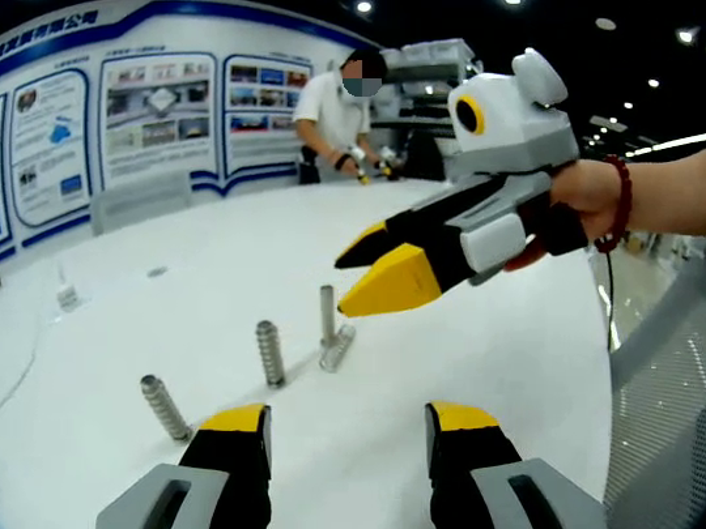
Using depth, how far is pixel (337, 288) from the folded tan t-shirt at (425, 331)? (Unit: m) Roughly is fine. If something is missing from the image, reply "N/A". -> N/A
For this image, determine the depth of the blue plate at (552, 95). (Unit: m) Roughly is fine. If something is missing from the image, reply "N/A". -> N/A
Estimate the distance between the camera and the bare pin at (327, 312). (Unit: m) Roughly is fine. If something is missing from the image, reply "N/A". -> ~0.23 metres
